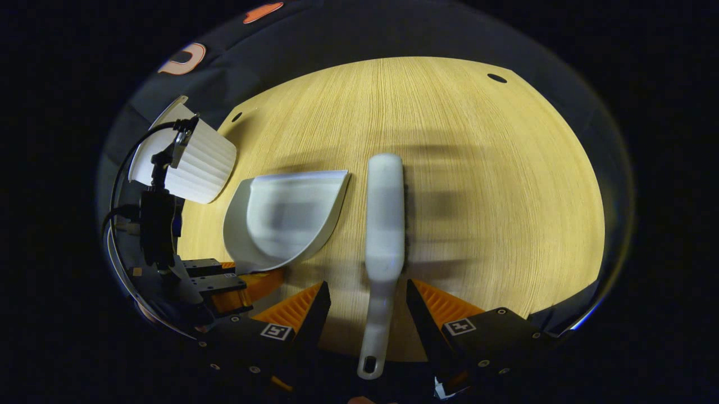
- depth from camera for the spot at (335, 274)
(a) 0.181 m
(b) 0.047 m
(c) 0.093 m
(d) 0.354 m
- a
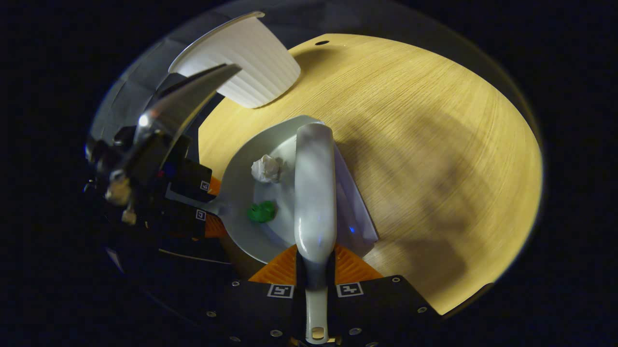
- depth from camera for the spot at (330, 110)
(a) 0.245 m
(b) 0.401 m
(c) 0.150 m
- a
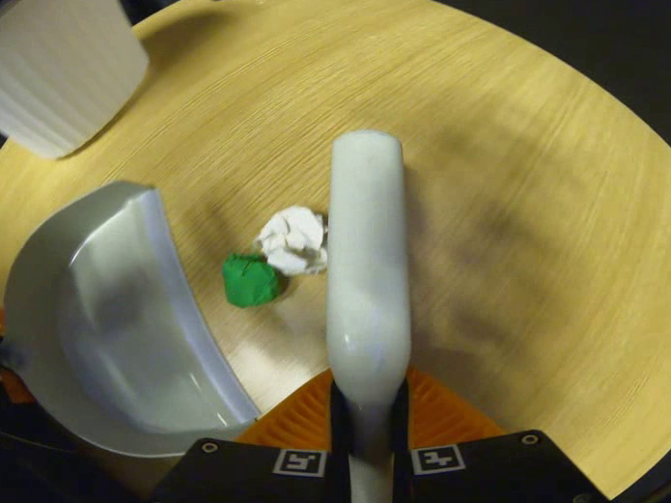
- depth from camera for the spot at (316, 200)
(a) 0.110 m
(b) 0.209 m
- b
